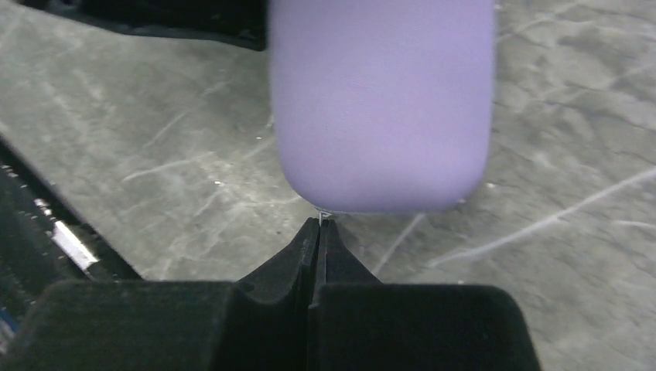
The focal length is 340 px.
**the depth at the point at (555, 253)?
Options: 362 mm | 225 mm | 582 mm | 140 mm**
140 mm

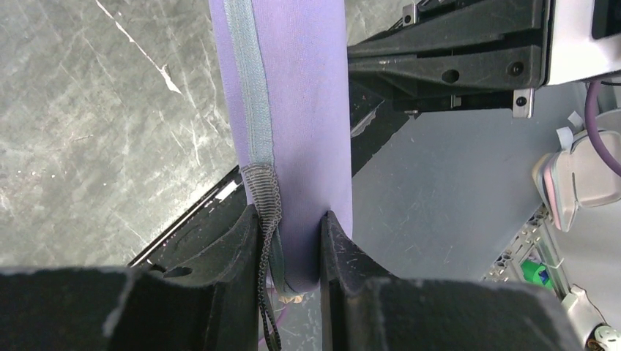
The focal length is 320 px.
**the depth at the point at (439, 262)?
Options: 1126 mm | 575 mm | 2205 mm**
575 mm

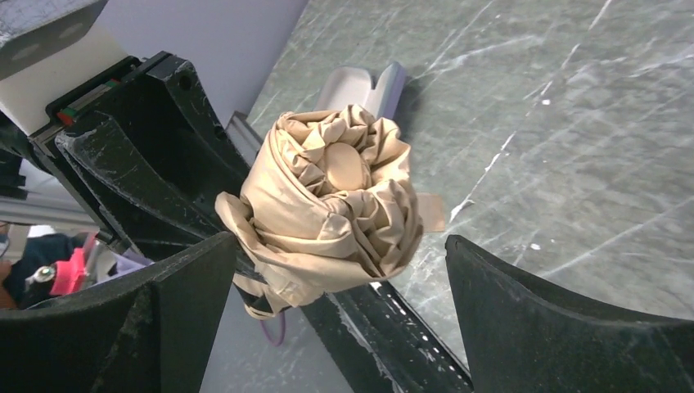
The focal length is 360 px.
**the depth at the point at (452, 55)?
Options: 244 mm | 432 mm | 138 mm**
432 mm

